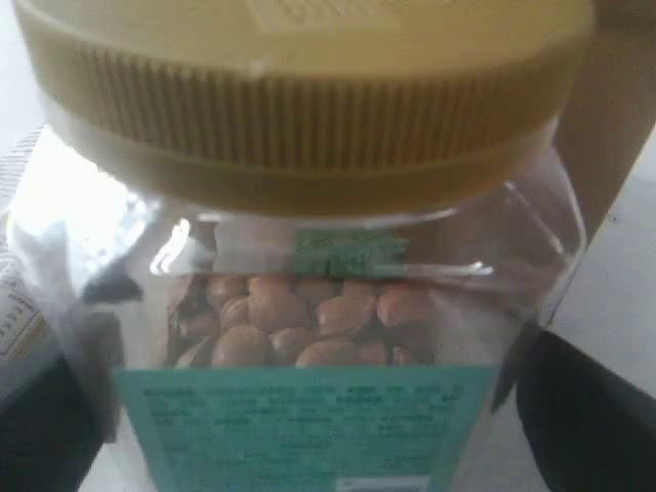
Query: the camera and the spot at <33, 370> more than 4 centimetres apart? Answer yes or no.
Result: Yes
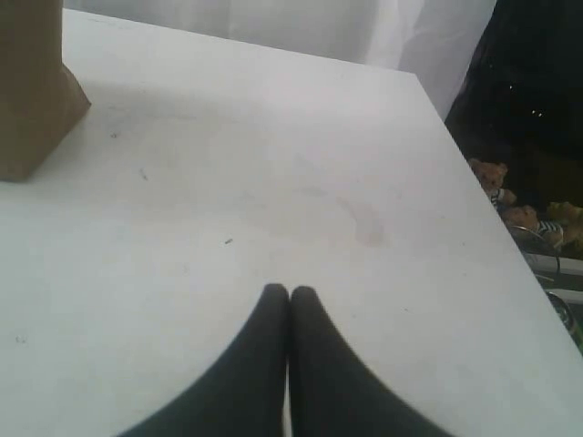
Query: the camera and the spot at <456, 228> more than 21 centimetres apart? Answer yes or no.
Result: Yes
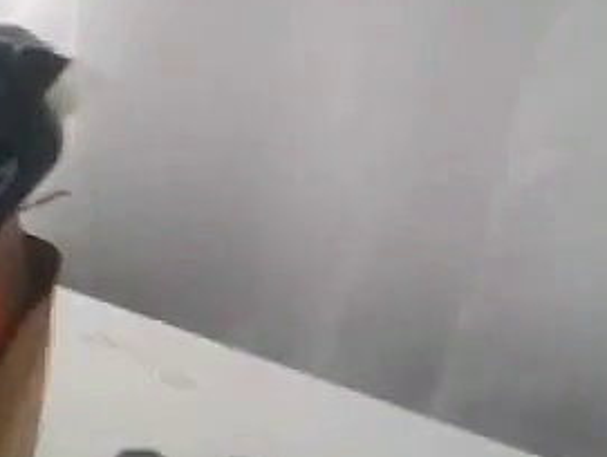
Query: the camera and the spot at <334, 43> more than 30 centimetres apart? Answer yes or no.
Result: Yes
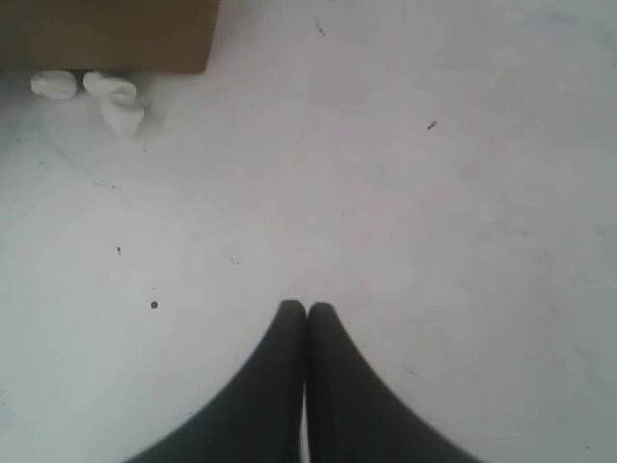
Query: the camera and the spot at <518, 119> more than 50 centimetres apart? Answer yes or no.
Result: No
